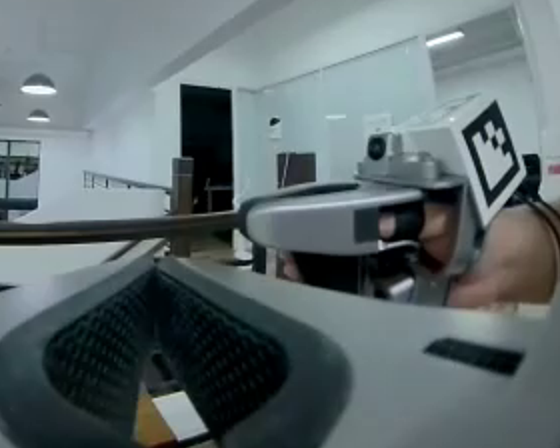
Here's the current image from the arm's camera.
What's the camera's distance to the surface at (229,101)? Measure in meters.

It's 4.172 meters away.

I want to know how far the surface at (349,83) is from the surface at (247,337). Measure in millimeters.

I get 3770 millimeters.

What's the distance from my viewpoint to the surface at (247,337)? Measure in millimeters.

Depth: 83 millimeters.

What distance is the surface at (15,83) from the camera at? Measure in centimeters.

About 392.5 centimeters.

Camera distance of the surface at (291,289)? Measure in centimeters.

The surface at (291,289) sits about 9.7 centimeters away.

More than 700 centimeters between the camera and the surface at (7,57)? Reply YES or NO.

NO

